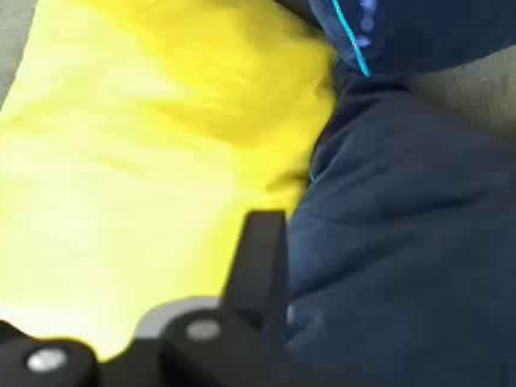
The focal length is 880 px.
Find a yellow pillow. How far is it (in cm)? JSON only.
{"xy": [167, 108], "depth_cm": 73.6}
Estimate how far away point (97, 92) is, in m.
0.749
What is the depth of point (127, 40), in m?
0.738
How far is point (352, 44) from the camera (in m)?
0.722
